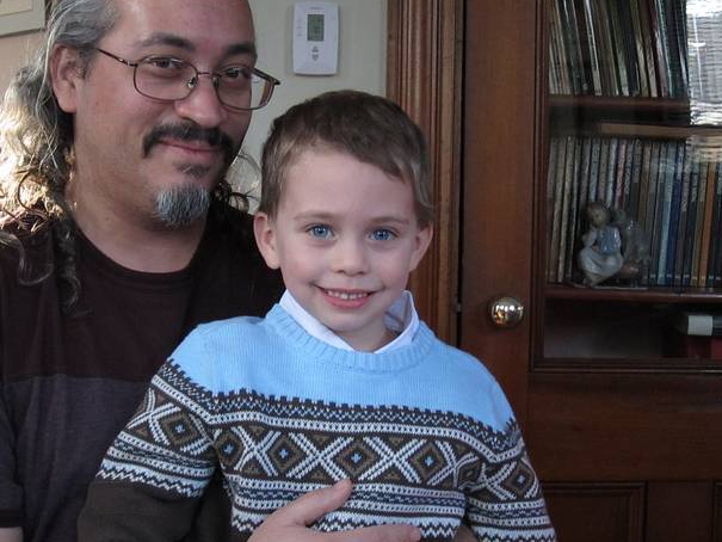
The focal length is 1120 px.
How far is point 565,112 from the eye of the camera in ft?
8.10

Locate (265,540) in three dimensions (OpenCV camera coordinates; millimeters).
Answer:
(-101, 284, 1182)

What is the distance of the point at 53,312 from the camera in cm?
139

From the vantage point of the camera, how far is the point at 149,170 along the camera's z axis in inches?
57.9

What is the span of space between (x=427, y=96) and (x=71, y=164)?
3.32 feet

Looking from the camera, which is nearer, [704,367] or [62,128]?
[62,128]

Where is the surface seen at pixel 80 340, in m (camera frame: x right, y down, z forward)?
(-0.35, 0.09, 1.40)

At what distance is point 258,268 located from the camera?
5.29ft

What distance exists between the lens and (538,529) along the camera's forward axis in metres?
1.34

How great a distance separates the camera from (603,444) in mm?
2445

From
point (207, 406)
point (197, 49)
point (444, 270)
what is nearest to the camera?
point (207, 406)

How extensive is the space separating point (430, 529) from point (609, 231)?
135 centimetres

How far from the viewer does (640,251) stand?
2.50m

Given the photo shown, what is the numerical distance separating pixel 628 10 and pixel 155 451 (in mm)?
1682

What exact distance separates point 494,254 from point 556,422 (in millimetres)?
385

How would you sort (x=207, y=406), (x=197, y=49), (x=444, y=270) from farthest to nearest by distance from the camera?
(x=444, y=270) > (x=197, y=49) > (x=207, y=406)

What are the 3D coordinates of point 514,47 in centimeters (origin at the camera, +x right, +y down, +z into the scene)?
(33, -48, 244)

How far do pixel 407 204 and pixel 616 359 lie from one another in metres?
1.33

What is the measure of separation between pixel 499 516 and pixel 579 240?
48.9 inches

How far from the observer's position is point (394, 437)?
1.23 m

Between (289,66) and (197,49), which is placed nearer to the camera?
(197,49)

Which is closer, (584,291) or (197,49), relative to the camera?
(197,49)

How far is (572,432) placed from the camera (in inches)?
96.3
